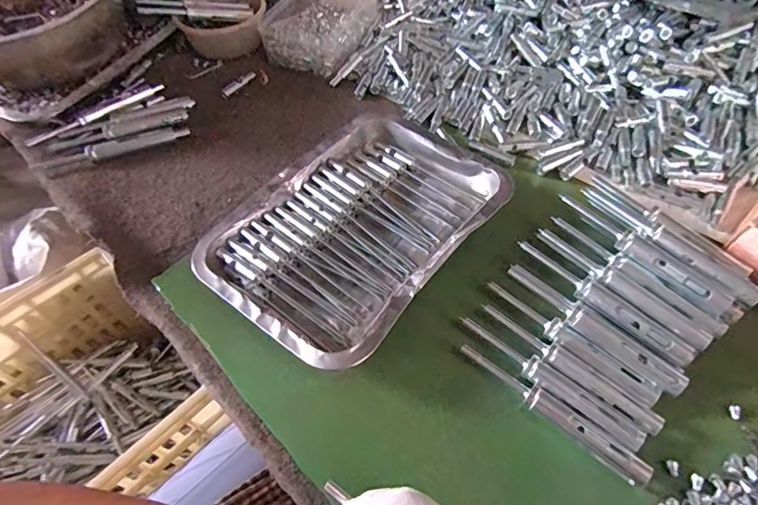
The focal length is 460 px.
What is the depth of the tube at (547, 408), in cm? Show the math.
Opposite edges: (462, 345), (649, 481)
Real size ≈ 16.4 cm
Apparent size = √((649 − 462)² + (481 − 345)²) = 231 px
Depth = focal length × real size / apparent size = 460 × 16.4 / 231 = 32.7 cm
